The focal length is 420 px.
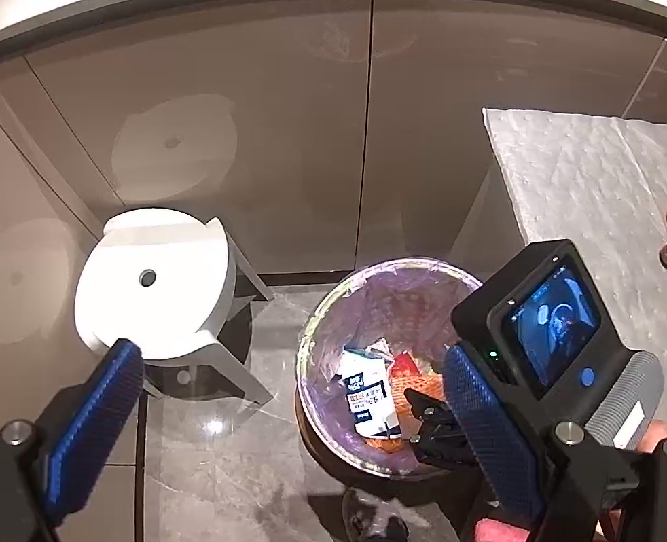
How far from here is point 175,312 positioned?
638 millimetres

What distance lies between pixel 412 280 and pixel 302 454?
0.62m

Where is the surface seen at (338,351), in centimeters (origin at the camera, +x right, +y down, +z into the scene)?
(0.8, 11.7, 60.2)

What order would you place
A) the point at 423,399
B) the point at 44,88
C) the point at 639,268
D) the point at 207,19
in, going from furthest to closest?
the point at 44,88 > the point at 207,19 > the point at 639,268 > the point at 423,399

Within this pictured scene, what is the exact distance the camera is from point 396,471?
1.398ft

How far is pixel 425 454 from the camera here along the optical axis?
24.5 centimetres

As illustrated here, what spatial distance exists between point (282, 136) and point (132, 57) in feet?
0.81

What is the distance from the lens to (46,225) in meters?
0.58

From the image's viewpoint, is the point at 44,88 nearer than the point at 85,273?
Yes

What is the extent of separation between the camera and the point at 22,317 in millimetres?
504

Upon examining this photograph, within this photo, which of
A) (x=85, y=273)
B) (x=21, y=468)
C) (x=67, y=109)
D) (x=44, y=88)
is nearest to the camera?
(x=21, y=468)

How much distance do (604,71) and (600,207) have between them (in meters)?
0.26

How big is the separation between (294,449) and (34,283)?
0.69 meters

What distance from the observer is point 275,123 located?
22.16 inches

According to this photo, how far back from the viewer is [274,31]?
16.60 inches

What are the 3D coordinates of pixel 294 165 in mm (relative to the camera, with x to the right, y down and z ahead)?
(-62, -169, 655)

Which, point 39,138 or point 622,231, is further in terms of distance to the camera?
point 39,138

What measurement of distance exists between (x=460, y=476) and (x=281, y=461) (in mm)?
444

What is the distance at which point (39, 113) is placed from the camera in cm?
47.2

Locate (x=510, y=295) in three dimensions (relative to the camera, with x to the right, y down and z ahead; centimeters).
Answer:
(8.4, 1.3, 18.6)

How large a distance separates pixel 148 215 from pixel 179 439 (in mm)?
586

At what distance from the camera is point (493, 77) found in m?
0.49
